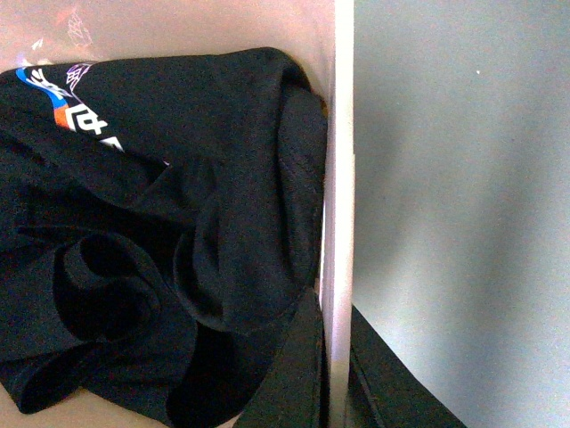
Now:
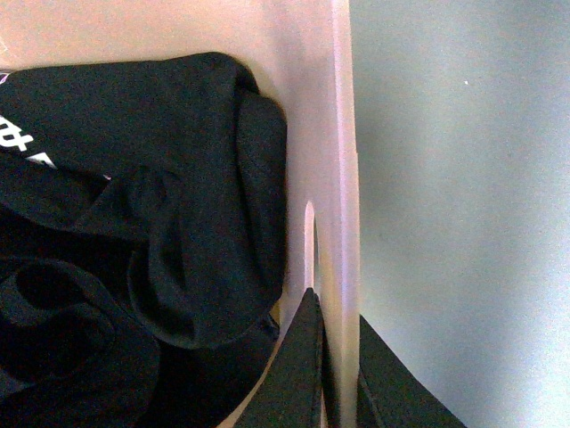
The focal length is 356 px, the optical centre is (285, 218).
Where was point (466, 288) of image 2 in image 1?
[463, 256]
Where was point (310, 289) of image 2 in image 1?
on the gripper
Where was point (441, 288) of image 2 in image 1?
[439, 253]
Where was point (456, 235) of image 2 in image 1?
[458, 207]
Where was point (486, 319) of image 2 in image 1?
[480, 289]
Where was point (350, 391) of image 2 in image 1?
on the gripper
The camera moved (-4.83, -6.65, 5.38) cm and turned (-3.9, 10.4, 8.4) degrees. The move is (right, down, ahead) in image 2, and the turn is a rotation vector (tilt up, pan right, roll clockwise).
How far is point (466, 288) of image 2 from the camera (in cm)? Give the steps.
In image 1: (463, 256)
Lens distortion: small
With the camera's turn undone = (463, 256) rotated by (3.9, -10.4, -8.4) degrees = (390, 210)
Parallax in y = 210 - 288 = -78 px
Pixels from centre = 210 - 218 = -8 px
Depth = (focal length * move down - pixels from centre * move ahead) / parallax = (356 * (-6.65) - (-8) * 5.38) / (-78) = (-2367.4 - (-43.04)) / (-78) = -2324.36 / (-78) = 29.8 cm
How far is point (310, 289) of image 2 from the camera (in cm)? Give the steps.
In image 1: it moves with the camera, so can't triangulate
Depth by eye ≈ 9.7 cm
